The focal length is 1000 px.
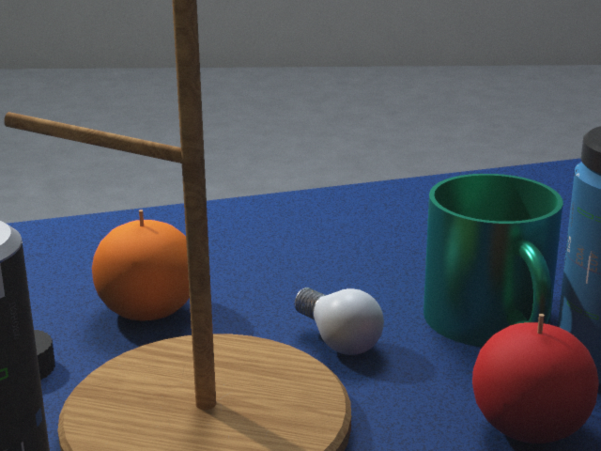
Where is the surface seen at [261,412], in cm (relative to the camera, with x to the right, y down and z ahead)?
(-2.0, 9.6, 51.4)

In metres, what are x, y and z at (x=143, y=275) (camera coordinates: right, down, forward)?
(-0.094, 0.030, 0.597)

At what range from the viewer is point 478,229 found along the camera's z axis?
1.874ft

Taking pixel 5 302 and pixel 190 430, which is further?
pixel 190 430

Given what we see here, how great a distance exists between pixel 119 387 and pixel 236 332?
10.2cm

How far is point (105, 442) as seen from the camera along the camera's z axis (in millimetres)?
493

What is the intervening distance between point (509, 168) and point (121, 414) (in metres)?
0.478

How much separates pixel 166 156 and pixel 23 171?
2285 mm

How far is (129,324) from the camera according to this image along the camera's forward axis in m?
0.628

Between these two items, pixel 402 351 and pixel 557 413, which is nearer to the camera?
pixel 557 413

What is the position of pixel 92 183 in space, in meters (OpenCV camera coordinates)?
(-0.533, -0.107, 2.564)

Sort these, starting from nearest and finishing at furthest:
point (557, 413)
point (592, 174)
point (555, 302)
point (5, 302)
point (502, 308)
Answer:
1. point (5, 302)
2. point (557, 413)
3. point (592, 174)
4. point (502, 308)
5. point (555, 302)

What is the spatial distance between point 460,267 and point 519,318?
45mm

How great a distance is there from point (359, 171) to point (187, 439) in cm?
216.2

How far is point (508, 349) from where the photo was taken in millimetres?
495

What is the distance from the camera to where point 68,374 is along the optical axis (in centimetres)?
57.5

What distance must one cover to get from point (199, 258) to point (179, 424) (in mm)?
89

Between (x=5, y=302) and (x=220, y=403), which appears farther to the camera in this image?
(x=220, y=403)

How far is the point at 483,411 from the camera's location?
506mm

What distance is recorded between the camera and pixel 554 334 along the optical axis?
1.638 feet

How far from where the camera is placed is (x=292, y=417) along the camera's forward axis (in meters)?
0.510

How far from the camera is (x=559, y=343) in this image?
493 mm

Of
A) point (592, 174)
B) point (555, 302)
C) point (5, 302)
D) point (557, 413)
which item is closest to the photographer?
point (5, 302)
